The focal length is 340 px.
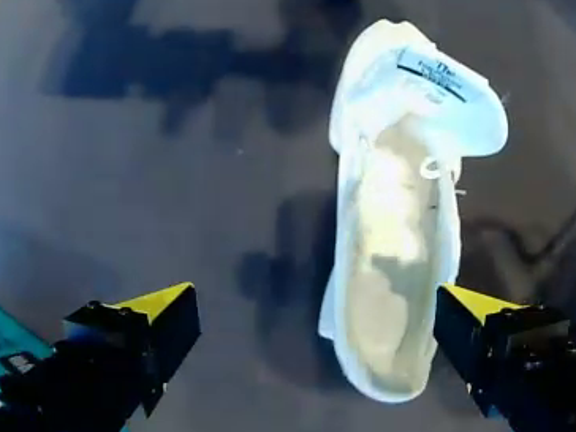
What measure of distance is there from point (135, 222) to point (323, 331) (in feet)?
0.70

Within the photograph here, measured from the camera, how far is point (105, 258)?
12.96 inches

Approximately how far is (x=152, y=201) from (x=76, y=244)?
0.12 metres

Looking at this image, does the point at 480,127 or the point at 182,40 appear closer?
the point at 480,127

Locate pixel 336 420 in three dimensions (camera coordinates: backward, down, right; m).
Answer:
(-0.276, 0.198, 0.040)

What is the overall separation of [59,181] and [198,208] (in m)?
0.21

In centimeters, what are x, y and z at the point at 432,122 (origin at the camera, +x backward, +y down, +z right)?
(-16.2, -4.8, 7.7)

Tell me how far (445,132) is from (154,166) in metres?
0.28

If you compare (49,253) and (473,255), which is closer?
(473,255)

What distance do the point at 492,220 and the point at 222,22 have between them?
1.128ft

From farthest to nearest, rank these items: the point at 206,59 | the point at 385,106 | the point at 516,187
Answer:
1. the point at 206,59
2. the point at 516,187
3. the point at 385,106

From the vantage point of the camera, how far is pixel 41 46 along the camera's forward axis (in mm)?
380

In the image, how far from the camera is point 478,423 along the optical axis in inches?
9.78

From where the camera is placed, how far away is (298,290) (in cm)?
29.0

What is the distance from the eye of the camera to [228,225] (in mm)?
305

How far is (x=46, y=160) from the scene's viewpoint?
35.7cm

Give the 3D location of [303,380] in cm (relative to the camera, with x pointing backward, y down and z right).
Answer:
(-28.5, 15.4, 1.1)

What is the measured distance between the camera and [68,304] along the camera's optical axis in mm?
338

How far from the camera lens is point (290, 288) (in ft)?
0.95

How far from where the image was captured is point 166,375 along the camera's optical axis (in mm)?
85

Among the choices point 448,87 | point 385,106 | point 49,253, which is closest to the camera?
point 448,87

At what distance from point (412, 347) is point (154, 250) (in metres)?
0.25
